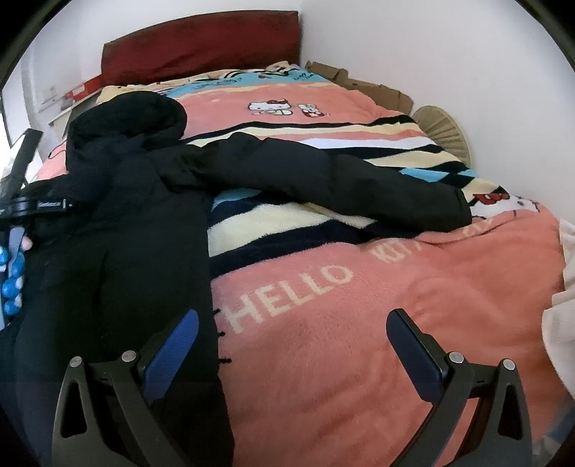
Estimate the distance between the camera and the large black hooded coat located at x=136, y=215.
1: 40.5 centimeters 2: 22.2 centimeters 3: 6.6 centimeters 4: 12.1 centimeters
2

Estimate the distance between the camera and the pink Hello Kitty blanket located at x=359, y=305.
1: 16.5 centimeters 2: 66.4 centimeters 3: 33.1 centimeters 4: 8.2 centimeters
1

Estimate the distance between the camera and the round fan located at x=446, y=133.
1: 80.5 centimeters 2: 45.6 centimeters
2

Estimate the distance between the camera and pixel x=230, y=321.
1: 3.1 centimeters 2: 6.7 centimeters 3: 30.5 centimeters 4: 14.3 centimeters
4

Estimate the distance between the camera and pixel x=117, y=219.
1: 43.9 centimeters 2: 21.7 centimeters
2

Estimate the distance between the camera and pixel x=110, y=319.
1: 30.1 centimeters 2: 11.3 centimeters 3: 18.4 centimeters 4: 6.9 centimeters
2

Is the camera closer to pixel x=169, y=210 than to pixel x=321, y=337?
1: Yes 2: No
2

